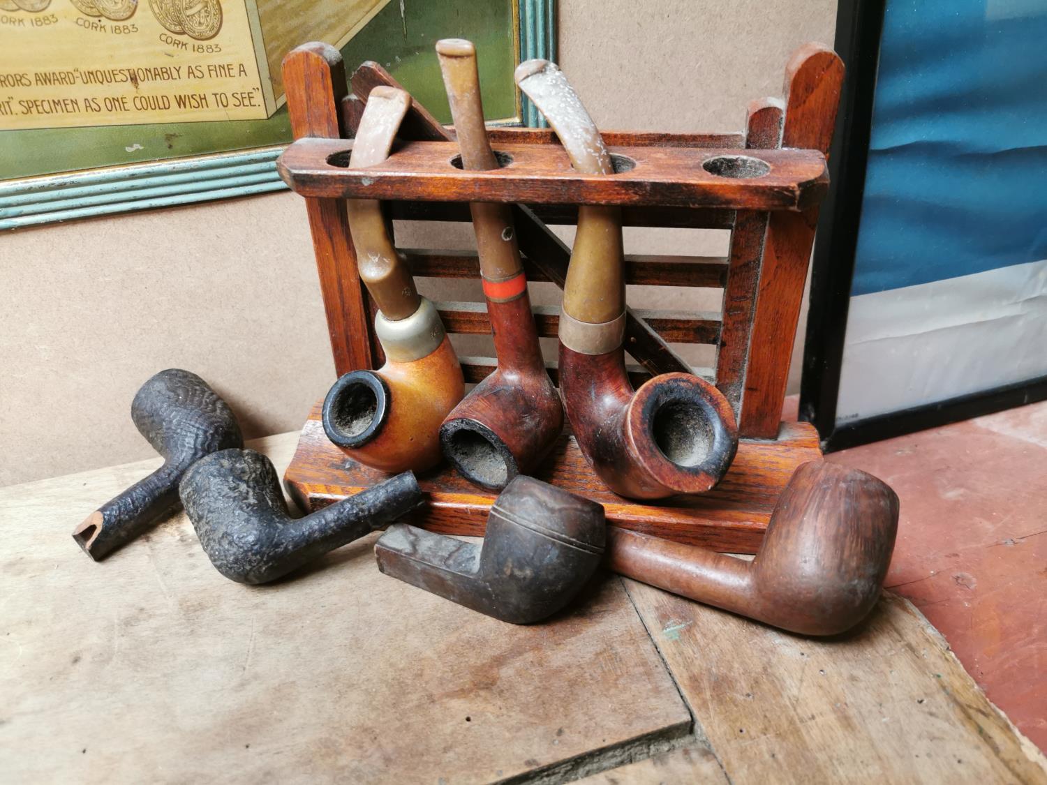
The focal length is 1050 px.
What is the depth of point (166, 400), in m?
0.401
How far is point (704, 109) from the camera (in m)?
0.417
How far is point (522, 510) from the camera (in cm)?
32.4
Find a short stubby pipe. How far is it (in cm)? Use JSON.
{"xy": [789, 559], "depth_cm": 31.7}
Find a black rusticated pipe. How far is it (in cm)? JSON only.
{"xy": [266, 519], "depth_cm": 35.2}
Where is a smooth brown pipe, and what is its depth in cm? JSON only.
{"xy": [521, 372], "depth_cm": 36.7}
